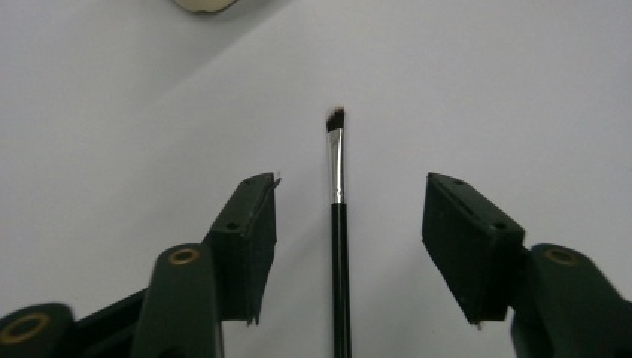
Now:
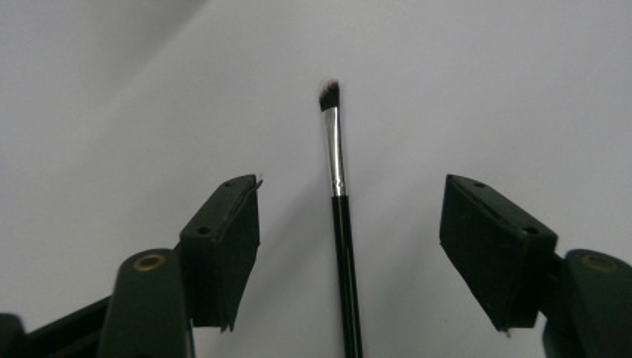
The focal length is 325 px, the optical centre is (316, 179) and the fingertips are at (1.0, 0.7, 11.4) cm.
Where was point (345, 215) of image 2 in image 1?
[343, 222]
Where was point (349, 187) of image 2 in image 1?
[348, 196]
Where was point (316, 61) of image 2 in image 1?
[326, 91]
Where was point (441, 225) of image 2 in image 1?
[423, 223]
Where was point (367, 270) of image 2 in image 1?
[361, 273]
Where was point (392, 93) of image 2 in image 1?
[390, 121]
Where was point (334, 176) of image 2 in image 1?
[336, 186]
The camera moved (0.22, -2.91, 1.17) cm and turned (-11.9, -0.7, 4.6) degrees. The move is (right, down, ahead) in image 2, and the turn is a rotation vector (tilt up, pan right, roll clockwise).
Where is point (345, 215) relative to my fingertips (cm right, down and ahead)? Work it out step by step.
In image 1: (343, 222)
Lens distortion: small
Without the rotation = (343, 222) rotated by (11.9, 0.7, -4.6) degrees = (348, 152)
Shift in y = 152 − 215 = -63 px
Pixels from centre = 152 − 179 = -27 px
Depth = (focal length × move down − pixels from centre × move ahead) / shift = (325 × (-2.91) − (-27) × 1.17) / (-63) = (-945.75 − (-31.59)) / (-63) = -914.16 / (-63) = 14.5 cm
Right of the camera = (x − centre x) × depth / focal length = (345 − 316) × 14.5 / 325 = 1.3 cm
Down from the camera = (y − centre y) × depth / focal length = (215 − 179) × 14.5 / 325 = 1.6 cm
Offset = (right, down, depth) − fingertips = (1.3, 1.6, 14.5) − (1.0, 0.7, 11.4) = (0.3, 0.9, 3.1) cm
If I closed now, would that point be between the fingertips? no
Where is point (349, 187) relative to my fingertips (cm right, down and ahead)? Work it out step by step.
In image 1: (348, 196)
Lens distortion: small
Without the rotation = (348, 196) rotated by (11.9, 0.7, -4.6) degrees = (351, 125)
Shift in y = 125 − 187 = -62 px
Pixels from centre = 125 − 179 = -54 px
Depth = (focal length × move down − pixels from centre × move ahead) / shift = (325 × (-2.91) − (-54) × 1.17) / (-62) = (-945.75 − (-63.18)) / (-62) = -882.57 / (-62) = 14.2 cm
Right of the camera = (x − centre x) × depth / focal length = (349 − 316) × 14.2 / 325 = 1.4 cm
Down from the camera = (y − centre y) × depth / focal length = (187 − 179) × 14.2 / 325 = 0.3 cm
Offset = (right, down, depth) − fingertips = (1.4, 0.3, 14.2) − (1.0, 0.7, 11.4) = (0.4, -0.4, 2.8) cm
If I closed now, would that point be between the fingertips? no
